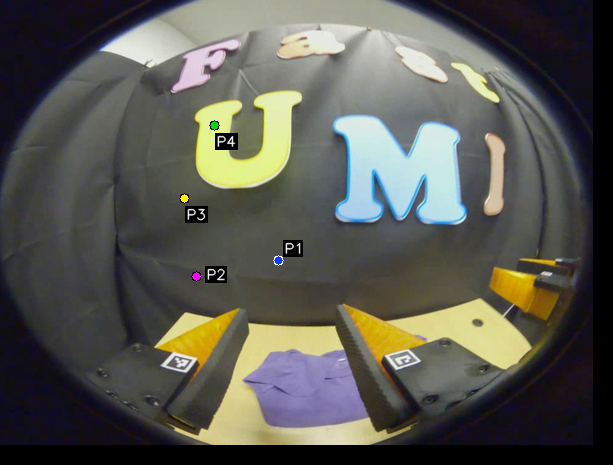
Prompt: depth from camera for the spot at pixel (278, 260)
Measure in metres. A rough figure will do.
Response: It's roughly 0.54 m from the lens.

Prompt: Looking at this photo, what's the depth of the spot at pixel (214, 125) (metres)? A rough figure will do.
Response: Looks like 0.55 m.

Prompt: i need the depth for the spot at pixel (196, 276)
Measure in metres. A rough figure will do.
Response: 0.60 m.

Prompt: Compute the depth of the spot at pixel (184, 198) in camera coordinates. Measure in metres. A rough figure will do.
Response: 0.58 m, roughly.

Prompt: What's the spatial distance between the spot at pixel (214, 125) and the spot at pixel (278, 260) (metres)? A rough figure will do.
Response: Around 0.54 m, point to point.

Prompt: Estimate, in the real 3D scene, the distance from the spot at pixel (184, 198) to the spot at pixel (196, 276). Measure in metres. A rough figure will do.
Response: About 0.30 m, straight-line.

